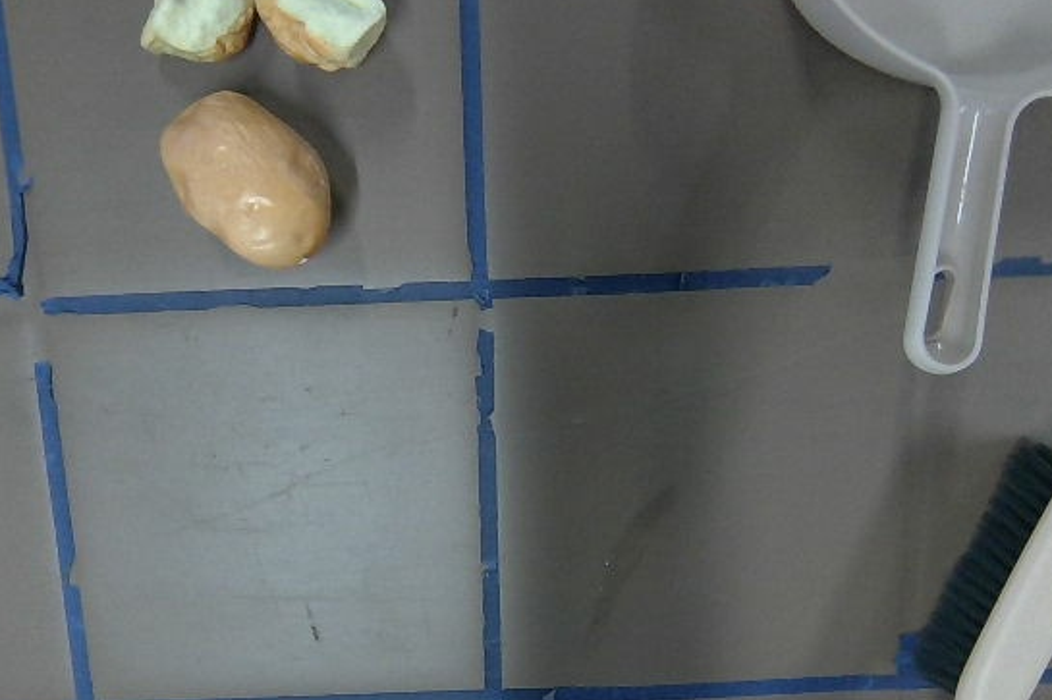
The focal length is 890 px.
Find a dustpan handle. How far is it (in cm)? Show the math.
Position in the image: (975, 124)
Opposite edges: (934, 373), (981, 95)
Span in the image = sqrt((981 - 934)^2 + (373 - 95)^2) = 282 px
Actual span ≈ 12.7 cm
Distance = focal length * actual span / span in the image = 890 * 12.7 / 282 = 40.1 cm
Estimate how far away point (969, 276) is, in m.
0.40
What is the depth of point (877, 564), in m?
0.51
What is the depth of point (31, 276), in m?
0.48
